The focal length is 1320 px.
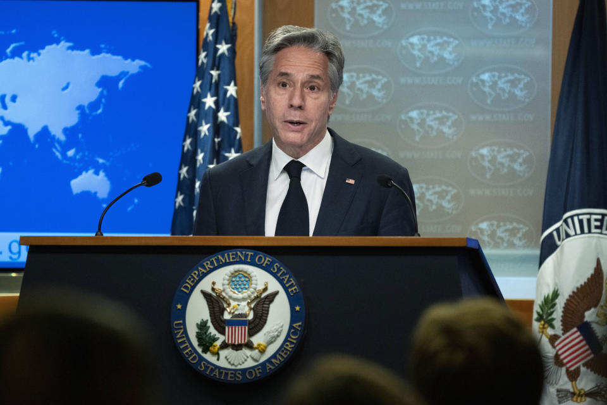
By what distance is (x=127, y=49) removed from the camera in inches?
397

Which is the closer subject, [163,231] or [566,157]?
[566,157]

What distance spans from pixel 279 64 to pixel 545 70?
4.92 m

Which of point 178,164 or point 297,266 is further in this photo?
point 178,164

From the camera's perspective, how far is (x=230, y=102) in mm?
9312

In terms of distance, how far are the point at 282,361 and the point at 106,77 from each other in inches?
266

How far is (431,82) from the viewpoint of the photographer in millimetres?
10367

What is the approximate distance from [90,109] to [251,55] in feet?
4.26

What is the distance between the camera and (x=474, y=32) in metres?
10.3

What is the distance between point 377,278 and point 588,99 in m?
4.79

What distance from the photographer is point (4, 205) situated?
9836 mm

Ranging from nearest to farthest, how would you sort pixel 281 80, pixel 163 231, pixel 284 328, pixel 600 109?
pixel 284 328, pixel 281 80, pixel 600 109, pixel 163 231

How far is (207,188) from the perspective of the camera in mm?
5453

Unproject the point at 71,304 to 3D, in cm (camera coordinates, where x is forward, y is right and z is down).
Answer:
(112, -20, 9)

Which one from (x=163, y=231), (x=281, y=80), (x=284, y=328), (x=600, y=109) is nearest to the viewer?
(x=284, y=328)

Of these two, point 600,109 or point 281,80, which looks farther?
point 600,109

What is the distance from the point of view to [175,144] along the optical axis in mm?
10008

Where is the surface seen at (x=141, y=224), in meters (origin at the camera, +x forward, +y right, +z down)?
(9.87, -1.21, 0.16)

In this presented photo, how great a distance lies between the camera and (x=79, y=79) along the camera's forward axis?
1006cm

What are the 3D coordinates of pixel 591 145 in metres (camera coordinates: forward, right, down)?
(8.10, 1.77, -0.35)

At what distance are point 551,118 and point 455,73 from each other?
825mm

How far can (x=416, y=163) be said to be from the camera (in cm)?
1034

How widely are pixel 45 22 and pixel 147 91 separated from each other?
935 millimetres
